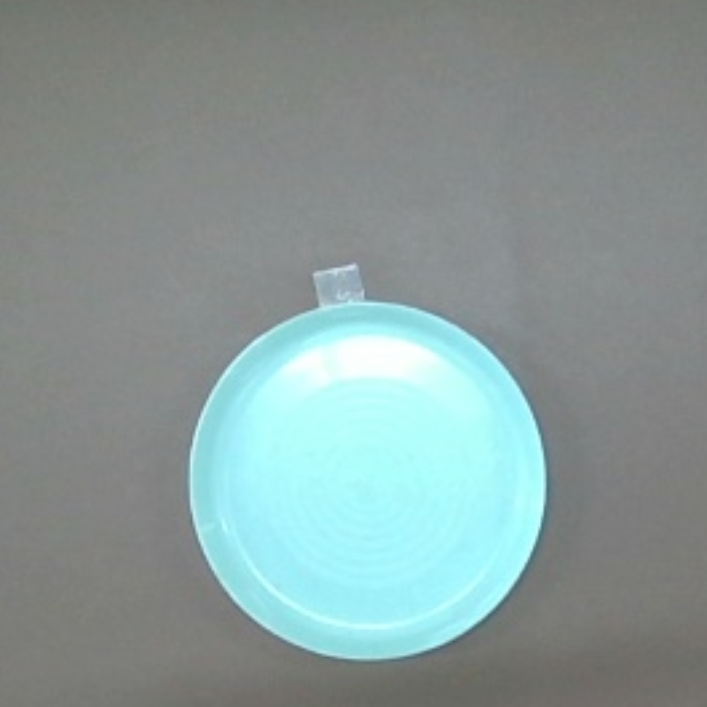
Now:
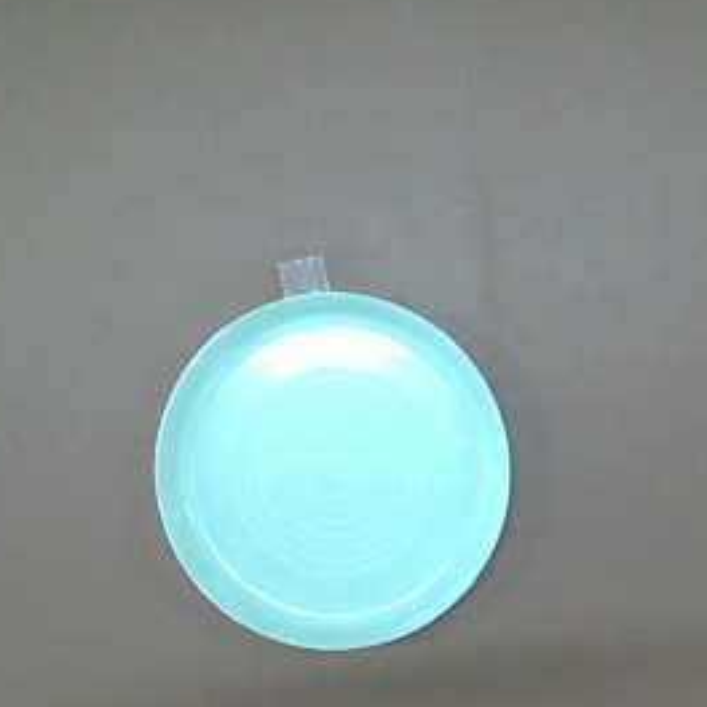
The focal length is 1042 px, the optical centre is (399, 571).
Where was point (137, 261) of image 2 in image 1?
[172, 269]
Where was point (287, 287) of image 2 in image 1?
[322, 297]
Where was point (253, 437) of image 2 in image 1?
[286, 447]
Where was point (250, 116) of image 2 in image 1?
[286, 125]
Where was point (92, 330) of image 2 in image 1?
[125, 339]
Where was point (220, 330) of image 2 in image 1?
[255, 339]
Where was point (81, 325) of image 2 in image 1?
[115, 333]
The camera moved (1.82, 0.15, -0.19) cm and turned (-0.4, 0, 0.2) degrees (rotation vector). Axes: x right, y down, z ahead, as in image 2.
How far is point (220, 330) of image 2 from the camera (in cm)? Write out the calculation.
In image 1: (255, 339)
Lens distortion: small
With the camera's turn undone = (255, 339) rotated by (0.4, 0, -0.2) degrees = (254, 332)
Parallax in x = 254 - 220 = 34 px
Pixels from centre = 254 - 399 = -145 px
Depth = (focal length * move right - pixels from centre * move ahead) / parallax = (1042 * 1.82 - (-145) * (-0.19)) / 34 = (1896.44 - 27.55) / 34 = 1868.89 / 34 = 55.0 cm
